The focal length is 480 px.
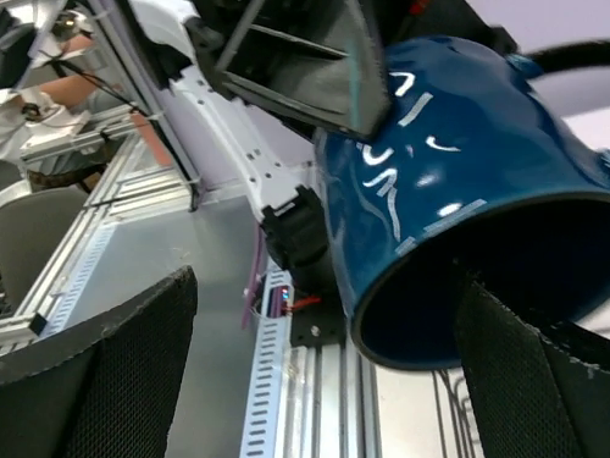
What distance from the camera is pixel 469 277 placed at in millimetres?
131

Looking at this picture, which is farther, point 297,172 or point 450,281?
point 297,172

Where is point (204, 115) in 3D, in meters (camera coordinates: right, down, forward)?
(-0.114, -0.130, 0.546)

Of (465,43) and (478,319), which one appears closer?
(478,319)

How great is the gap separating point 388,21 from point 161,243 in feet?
2.310

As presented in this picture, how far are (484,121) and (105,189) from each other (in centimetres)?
108.7

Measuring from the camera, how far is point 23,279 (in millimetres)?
1186

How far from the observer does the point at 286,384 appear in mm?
556

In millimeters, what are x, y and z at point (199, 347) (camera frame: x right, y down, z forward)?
(-140, 157, 646)

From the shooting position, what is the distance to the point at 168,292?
128mm

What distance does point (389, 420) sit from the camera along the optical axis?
1.578ft

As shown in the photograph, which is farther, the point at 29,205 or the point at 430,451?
the point at 29,205

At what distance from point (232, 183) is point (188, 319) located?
0.781 m

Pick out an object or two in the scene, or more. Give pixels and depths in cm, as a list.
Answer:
- blue mug (477, 200): 10.3 cm

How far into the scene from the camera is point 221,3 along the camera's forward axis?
0.271 metres

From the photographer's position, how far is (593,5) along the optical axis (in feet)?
2.244

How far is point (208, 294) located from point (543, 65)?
0.629 m

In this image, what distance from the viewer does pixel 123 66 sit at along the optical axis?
756 millimetres
